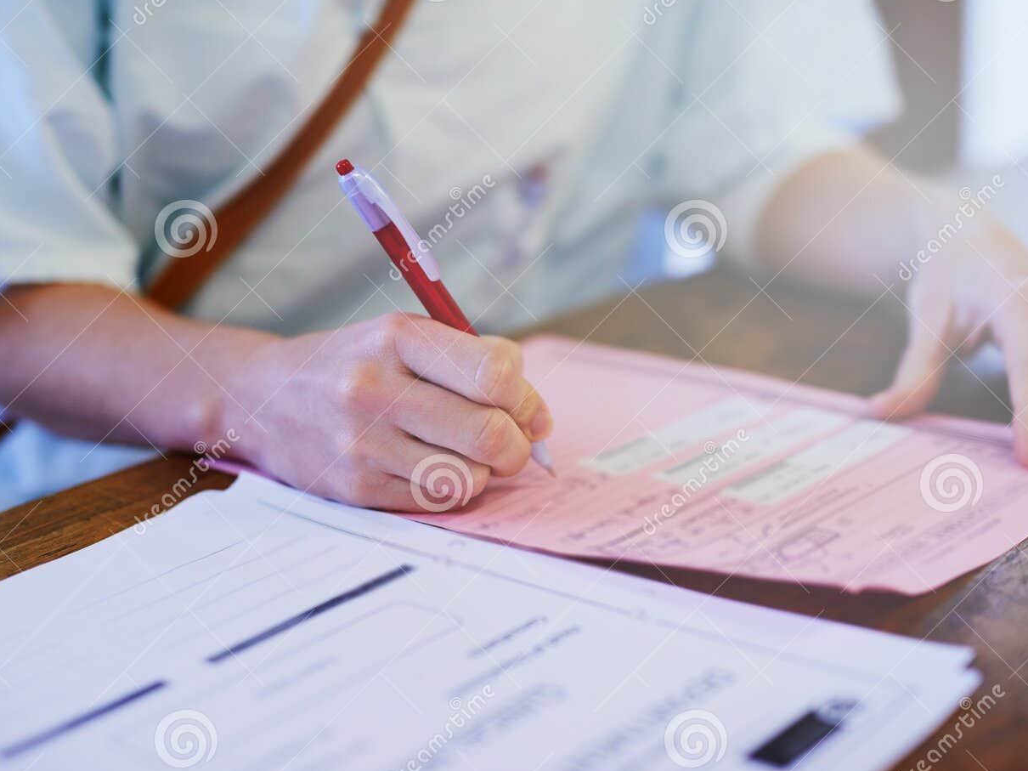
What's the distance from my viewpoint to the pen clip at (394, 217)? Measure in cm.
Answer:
54.7 centimetres.
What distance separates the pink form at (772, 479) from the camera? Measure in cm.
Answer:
55.1 centimetres.
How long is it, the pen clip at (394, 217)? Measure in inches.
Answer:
1.9 inches.
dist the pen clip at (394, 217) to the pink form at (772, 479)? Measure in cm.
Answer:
15.9 centimetres.
